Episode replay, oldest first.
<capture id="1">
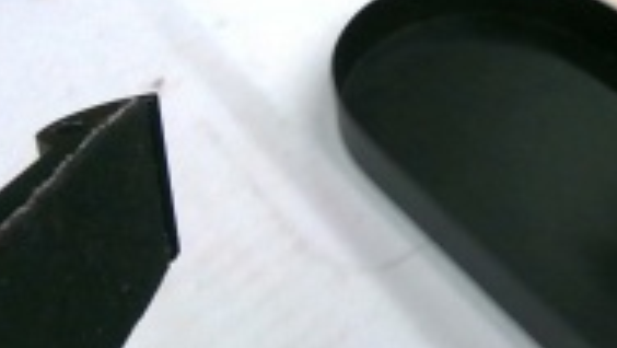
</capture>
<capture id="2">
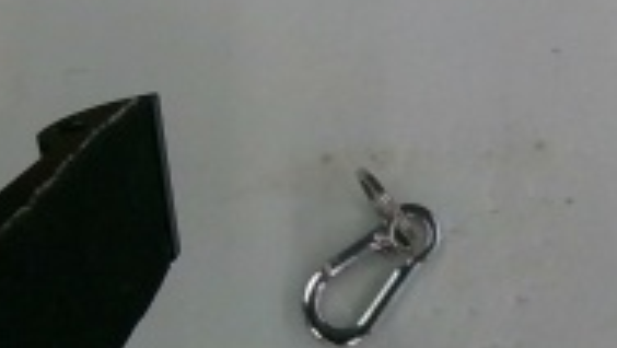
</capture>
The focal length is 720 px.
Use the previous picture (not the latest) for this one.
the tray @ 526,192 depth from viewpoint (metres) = 0.31
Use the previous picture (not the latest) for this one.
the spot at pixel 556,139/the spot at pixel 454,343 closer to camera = spot at pixel 454,343
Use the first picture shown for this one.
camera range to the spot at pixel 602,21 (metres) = 0.35
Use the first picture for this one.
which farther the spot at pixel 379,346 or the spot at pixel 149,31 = spot at pixel 149,31
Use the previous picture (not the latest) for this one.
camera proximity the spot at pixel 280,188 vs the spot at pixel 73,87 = spot at pixel 280,188
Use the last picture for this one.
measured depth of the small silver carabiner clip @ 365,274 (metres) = 0.22
